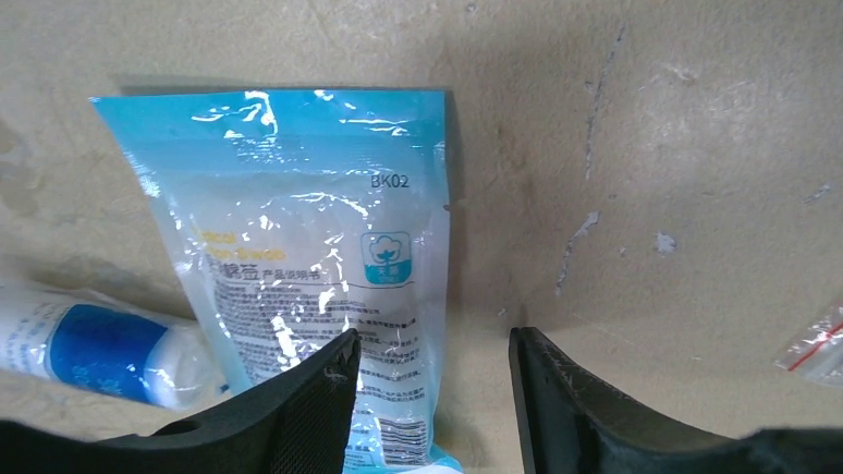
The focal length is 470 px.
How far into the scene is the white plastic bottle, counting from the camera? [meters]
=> ~0.15 m.
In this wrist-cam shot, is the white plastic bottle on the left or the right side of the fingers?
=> Left.
